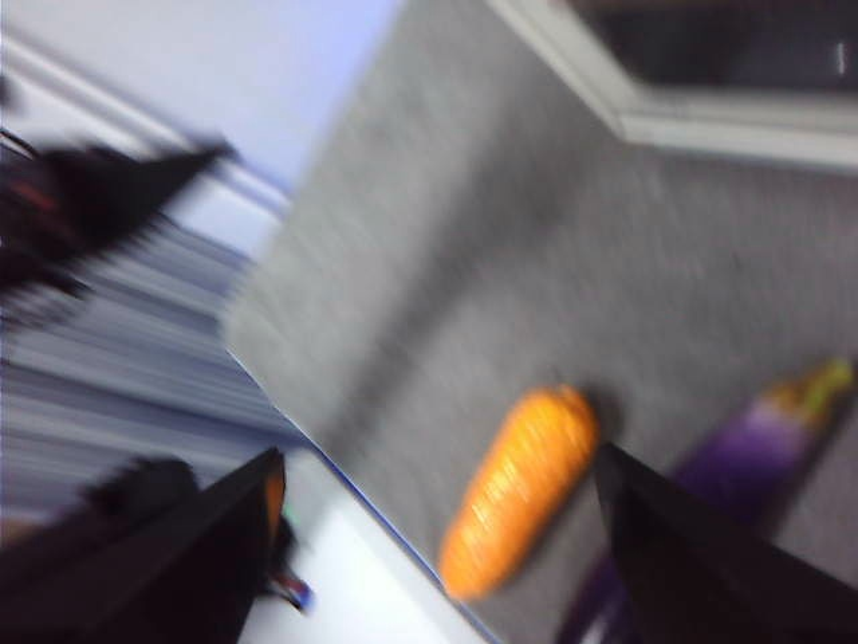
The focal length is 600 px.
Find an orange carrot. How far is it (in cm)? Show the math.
Pixel: (516, 490)
Edge pixels: (476, 473), (556, 515)
Size in pixels = √((556 − 476)² + (515 − 473)²) = 90 px
Real size ≈ 5.1 cm
Distance from the camera = focal length × real size / size in pixels = 600 × 5.1 / 90 = 34.0 cm
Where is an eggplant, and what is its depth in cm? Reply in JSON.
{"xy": [758, 435], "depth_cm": 28.7}
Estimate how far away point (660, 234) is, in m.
0.364
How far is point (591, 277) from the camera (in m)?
0.388
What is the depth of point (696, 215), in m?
0.352
